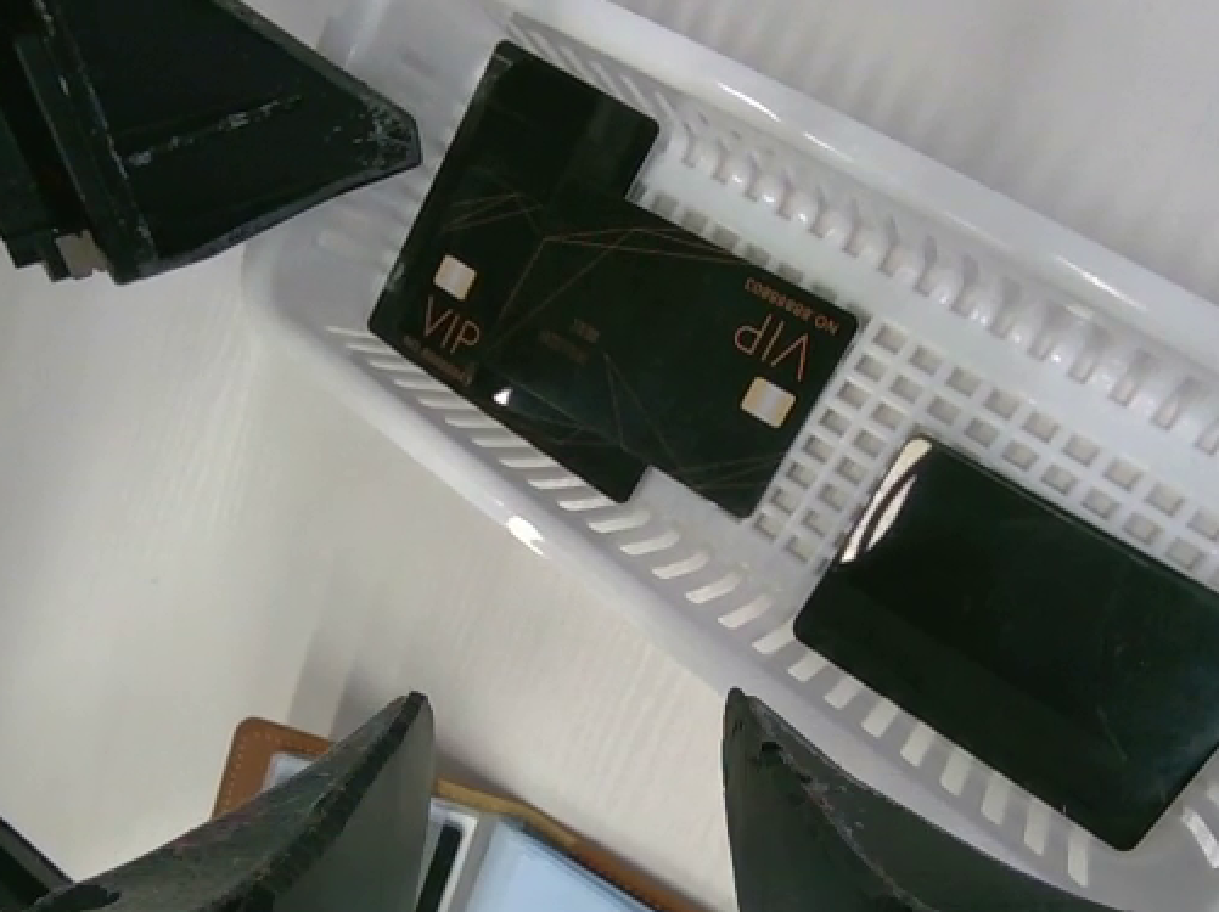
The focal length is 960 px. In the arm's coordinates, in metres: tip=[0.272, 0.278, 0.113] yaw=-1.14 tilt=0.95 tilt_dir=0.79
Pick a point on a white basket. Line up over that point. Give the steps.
White basket: at (1144, 409)
Spot straight below the gripper: (746, 668)
Gap right in the image ≈ 0.084 m
Gap up in the image ≈ 0.057 m
Image right, in the arm's axes = (cos(yaw), sin(yaw)) = (cos(-1.14), sin(-1.14)) = (0.418, -0.909)
Image up, in the arm's axes = (-sin(yaw), cos(yaw)) = (0.909, 0.418)
Move = gap right * image right + gap up * image up = 0.084 * (0.418, -0.909) + 0.057 * (0.909, 0.418) = (0.087, -0.053) m
Goal = tip + move = (0.272, 0.278) + (0.087, -0.053) = (0.359, 0.225) m
Distance to move = sqrt(0.087^2 + (-0.053)^2) = 0.102 m
Lined up to begin with (within 0.02 m)? 0.102 >= 0.02, so no
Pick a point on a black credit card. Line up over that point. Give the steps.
Black credit card: at (1047, 645)
Spot straight below the gripper: (746, 668)
Gap right in the image ≈ 0.066 m
Gap up in the image ≈ 0.008 m
Image right, in the arm's axes = (cos(yaw), sin(yaw)) = (cos(-1.14), sin(-1.14)) = (0.418, -0.909)
Image up, in the arm's axes = (-sin(yaw), cos(yaw)) = (0.909, 0.418)
Move = gap right * image right + gap up * image up = 0.066 * (0.418, -0.909) + 0.008 * (0.909, 0.418) = (0.035, -0.057) m
Goal = tip + move = (0.272, 0.278) + (0.035, -0.057) = (0.307, 0.221) m
Distance to move = sqrt(0.035^2 + (-0.057)^2) = 0.067 m
Lined up to begin with (within 0.02 m)? 0.067 >= 0.02, so no
